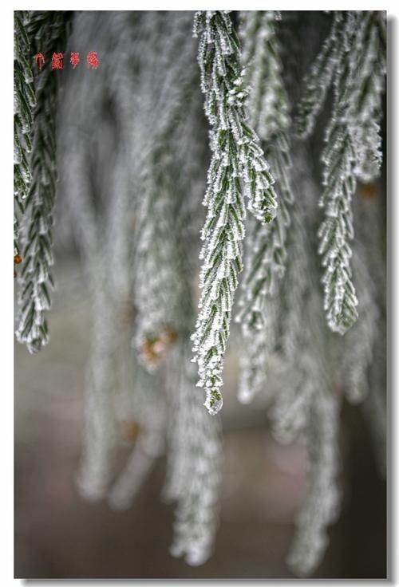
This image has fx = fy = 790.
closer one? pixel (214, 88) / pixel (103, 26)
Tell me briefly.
Pixel (214, 88) is nearer the lens.
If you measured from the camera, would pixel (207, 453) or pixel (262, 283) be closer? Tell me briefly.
Closer: pixel (262, 283)
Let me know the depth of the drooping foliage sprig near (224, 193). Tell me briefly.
It's about 319mm away.
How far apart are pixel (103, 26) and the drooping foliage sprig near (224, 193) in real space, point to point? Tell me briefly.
Approximately 165mm.
